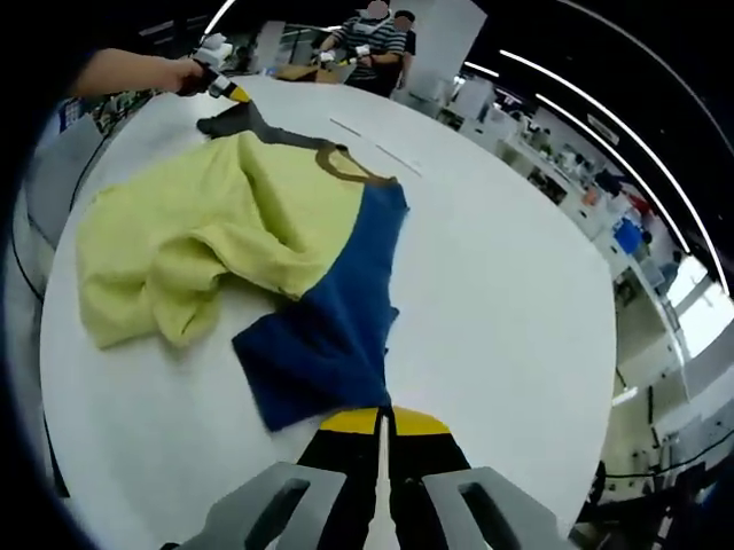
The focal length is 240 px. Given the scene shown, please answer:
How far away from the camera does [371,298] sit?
15.9cm

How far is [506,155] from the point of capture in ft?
6.240

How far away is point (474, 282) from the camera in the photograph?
0.229m

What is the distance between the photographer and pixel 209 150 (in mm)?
238

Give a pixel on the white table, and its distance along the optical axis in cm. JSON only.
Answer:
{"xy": [505, 298], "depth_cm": 23.0}

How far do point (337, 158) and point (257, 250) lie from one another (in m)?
0.227

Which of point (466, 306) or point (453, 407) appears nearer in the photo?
point (453, 407)

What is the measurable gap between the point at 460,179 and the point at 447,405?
0.397 m

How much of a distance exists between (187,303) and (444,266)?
0.214 m

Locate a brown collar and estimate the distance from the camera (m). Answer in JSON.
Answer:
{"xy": [344, 166], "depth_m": 0.283}

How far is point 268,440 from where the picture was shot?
103mm

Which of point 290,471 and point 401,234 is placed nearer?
point 290,471

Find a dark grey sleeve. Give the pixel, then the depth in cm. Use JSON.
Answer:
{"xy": [247, 124], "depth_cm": 29.4}

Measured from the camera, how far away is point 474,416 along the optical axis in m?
0.145

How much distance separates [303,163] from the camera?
10.41 inches

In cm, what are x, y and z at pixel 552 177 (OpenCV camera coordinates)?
(146.5, -97.6, 149.3)

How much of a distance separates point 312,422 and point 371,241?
0.147 m

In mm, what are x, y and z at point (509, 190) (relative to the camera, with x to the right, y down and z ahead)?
(315, -245, 487)

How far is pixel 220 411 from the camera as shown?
10.2 cm

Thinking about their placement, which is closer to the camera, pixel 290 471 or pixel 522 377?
pixel 290 471
